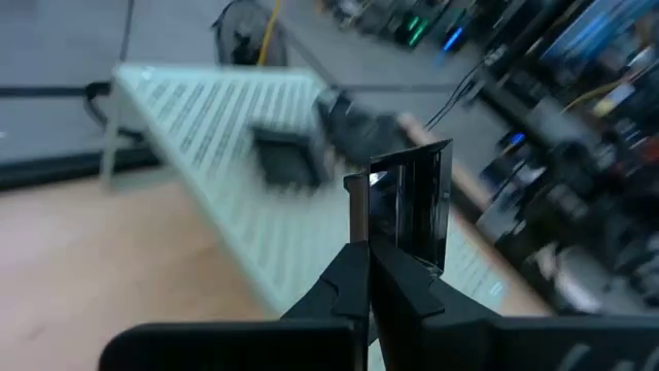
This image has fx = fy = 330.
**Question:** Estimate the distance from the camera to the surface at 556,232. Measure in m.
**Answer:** 0.578 metres

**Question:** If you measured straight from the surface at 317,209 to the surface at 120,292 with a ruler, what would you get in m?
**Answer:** 0.182 metres

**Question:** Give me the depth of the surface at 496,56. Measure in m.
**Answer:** 0.995 metres

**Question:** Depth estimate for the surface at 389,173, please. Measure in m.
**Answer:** 0.118 metres

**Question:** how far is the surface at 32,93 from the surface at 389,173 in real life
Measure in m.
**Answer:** 1.817 metres

